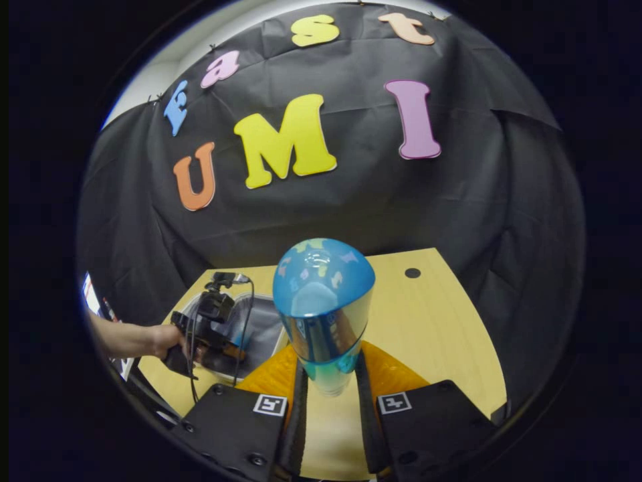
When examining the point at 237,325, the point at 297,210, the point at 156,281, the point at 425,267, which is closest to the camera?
the point at 237,325

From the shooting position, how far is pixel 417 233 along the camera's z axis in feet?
2.407

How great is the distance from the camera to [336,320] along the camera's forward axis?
0.066 metres

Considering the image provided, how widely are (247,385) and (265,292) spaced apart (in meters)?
0.658

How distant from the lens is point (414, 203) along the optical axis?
26.91 inches

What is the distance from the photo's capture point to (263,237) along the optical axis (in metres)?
0.868

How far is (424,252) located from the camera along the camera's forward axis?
0.719 meters

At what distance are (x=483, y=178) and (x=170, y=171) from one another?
1.467 metres

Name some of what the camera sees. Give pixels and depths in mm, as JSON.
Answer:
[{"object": "table", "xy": [437, 322], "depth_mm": 419}, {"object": "bottle", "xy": [324, 315], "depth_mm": 63}]

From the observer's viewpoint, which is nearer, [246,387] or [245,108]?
[246,387]

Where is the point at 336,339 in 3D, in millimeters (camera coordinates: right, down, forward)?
(5, 43, 73)

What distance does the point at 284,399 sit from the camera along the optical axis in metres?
0.071

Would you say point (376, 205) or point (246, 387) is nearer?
point (246, 387)

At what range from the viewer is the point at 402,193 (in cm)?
67.4

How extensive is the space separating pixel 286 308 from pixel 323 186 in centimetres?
69.5

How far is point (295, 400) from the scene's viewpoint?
0.234 ft

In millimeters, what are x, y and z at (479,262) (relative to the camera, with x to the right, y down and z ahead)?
(717, 110, 746)

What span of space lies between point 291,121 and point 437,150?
529mm
